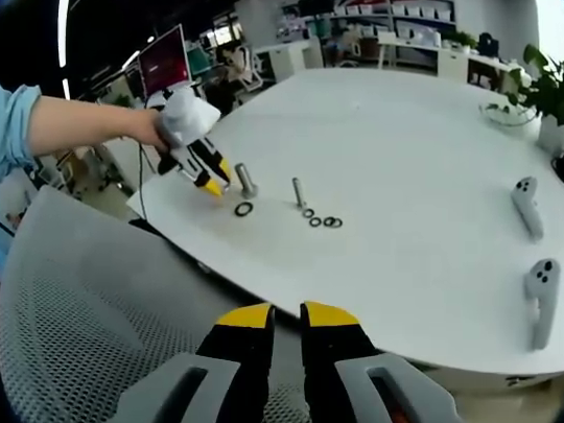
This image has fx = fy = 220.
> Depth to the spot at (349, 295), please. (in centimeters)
about 25 cm
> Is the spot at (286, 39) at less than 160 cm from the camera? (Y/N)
N
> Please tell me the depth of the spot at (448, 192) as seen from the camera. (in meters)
about 0.31 m
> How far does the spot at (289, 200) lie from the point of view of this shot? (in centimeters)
about 39 cm
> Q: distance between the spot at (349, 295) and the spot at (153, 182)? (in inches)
about 24 in
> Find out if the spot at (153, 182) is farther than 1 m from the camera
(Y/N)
N
